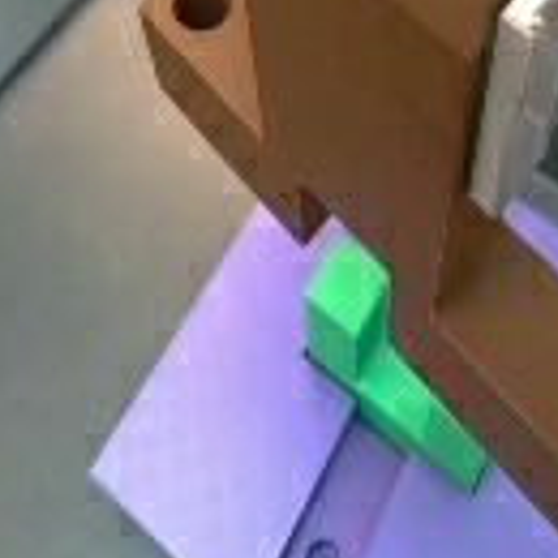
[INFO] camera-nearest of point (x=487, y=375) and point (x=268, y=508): Point (x=487, y=375)
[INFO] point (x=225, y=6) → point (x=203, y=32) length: 1.9 centimetres
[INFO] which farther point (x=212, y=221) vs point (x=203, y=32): Point (x=212, y=221)
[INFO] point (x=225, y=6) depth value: 22.2 centimetres
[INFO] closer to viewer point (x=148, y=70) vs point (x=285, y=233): Point (x=285, y=233)
